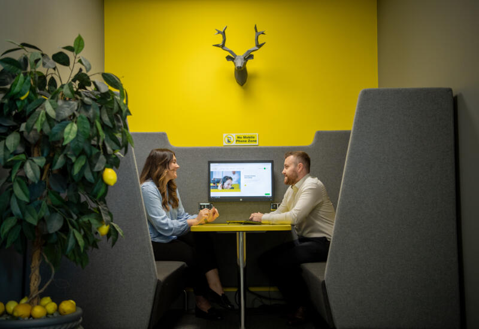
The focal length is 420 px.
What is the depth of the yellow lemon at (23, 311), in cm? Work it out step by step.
Opposite edges: (13, 310), (31, 310)
Real span ~ 6.4 cm
Span in pixels = 31 - 13 = 18 px
Distance from the camera = focal length * real span / span in pixels = 420 * 6.4 / 18 = 149.3 cm
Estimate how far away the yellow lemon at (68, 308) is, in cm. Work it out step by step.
Opposite edges: (58, 307), (76, 307)
Real span ~ 6.9 cm
Span in pixels = 76 - 58 = 18 px
Distance from the camera = focal length * real span / span in pixels = 420 * 6.9 / 18 = 161.0 cm
